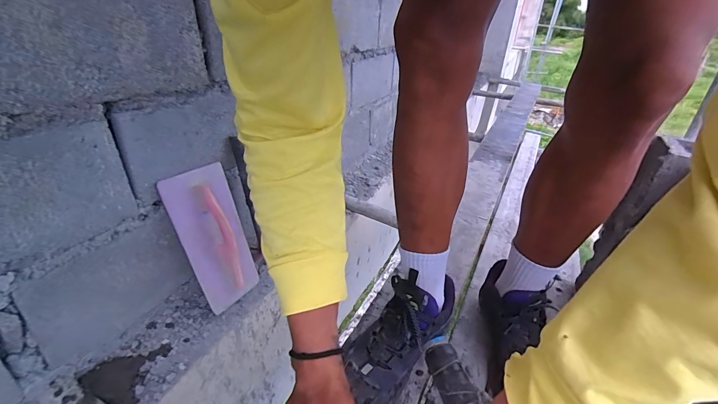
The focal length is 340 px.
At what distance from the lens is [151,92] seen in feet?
1.877

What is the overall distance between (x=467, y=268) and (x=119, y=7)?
2.608ft

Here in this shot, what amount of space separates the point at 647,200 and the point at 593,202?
0.805ft

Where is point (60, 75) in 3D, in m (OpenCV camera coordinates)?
(-0.398, -0.168, 0.458)

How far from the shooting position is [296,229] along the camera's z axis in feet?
1.041

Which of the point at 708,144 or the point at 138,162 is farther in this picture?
the point at 138,162

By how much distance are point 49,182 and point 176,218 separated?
0.658ft

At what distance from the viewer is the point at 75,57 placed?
46.7cm

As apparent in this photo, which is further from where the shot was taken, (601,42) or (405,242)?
(405,242)

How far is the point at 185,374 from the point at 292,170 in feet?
1.677

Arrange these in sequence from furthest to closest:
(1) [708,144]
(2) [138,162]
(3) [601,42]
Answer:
1. (2) [138,162]
2. (3) [601,42]
3. (1) [708,144]

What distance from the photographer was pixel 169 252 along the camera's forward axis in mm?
679

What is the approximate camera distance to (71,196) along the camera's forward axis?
0.505 metres

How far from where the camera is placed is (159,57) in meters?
0.569

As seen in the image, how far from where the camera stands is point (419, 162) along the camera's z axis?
1.463ft

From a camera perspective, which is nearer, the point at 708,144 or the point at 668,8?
the point at 708,144

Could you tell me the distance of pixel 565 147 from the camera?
0.411m

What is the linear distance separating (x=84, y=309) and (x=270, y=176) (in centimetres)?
48.3

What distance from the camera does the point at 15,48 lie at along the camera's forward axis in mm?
411

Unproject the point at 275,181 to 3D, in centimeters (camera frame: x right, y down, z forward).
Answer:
(-7.8, -1.9, 31.8)

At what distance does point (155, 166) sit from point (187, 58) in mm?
201

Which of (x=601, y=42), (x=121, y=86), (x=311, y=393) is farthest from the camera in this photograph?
(x=121, y=86)

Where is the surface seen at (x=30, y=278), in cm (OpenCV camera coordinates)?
(-46.8, 10.9, 49.0)
